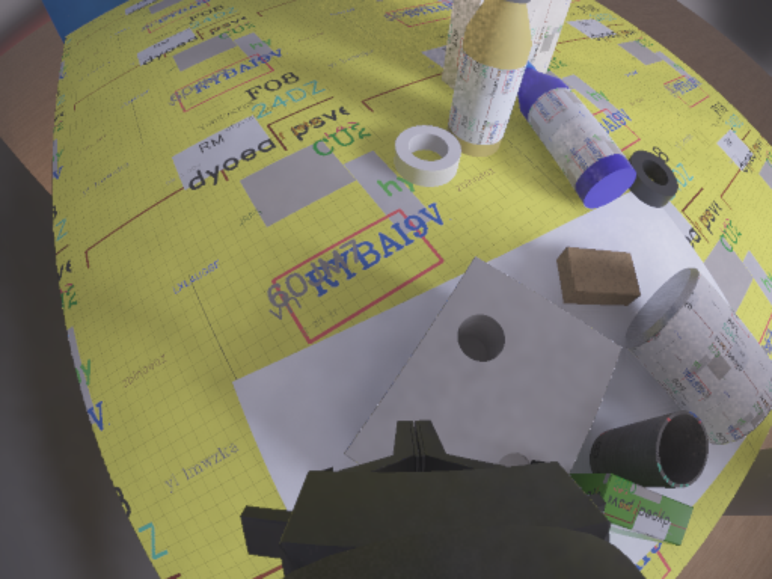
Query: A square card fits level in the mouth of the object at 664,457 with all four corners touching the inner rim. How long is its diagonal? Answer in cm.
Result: 4cm
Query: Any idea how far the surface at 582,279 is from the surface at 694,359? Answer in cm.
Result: 9cm
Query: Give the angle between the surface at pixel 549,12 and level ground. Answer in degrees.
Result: 90 deg
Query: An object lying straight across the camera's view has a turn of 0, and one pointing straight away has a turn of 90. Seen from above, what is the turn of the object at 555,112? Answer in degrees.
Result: 73 deg
